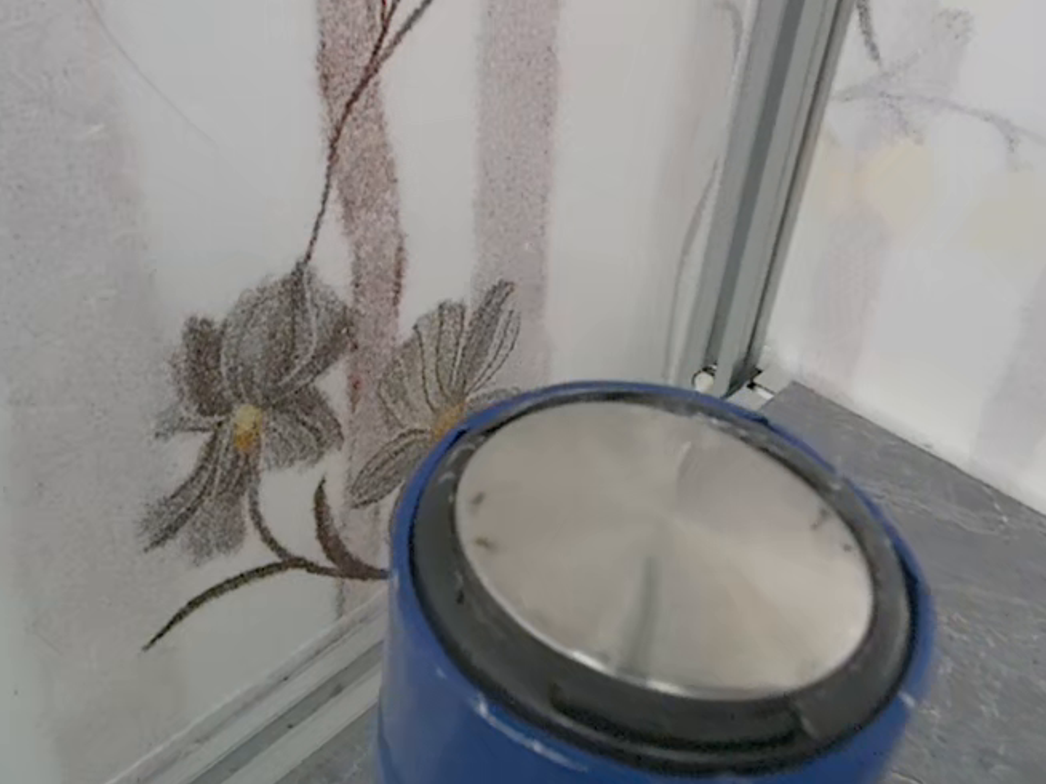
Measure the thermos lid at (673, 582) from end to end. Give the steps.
Real size ≈ 5.6 cm
Edge pixels: (419, 510), (907, 649)
Apparent size = √((907 − 419)² + (649 − 510)²) = 507 px
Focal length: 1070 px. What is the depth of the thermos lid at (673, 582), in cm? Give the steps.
Depth = focal length × real size / apparent size = 1070 × 5.6 / 507 = 11.8 cm
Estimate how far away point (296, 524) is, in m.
0.403
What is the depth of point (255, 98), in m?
0.309
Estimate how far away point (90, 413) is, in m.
0.314
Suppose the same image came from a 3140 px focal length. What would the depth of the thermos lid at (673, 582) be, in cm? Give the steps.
Depth = focal length × real size / apparent size = 3140 × 5.6 / 507 = 34.7 cm
